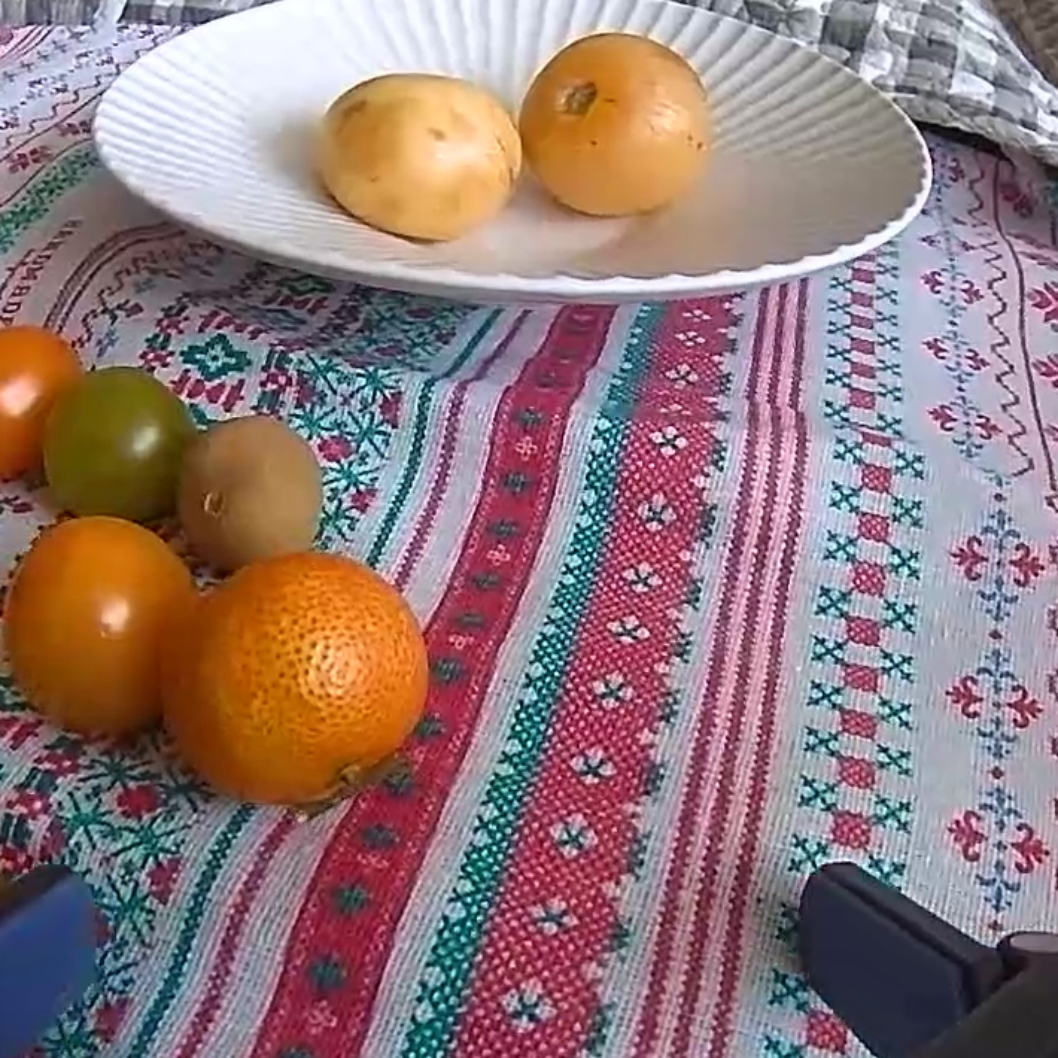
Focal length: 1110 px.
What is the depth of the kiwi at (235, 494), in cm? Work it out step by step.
Actual size ≈ 2.6 cm
Opposite edges: (178, 509), (321, 473)
Size in the image = √((321 - 178)² + (509 - 473)²) = 147 px
Distance = focal length × actual size / size in the image = 1110 × 2.6 / 147 = 19.6 cm
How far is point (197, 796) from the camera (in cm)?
16.5
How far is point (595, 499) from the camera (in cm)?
20.7
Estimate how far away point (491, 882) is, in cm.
15.3
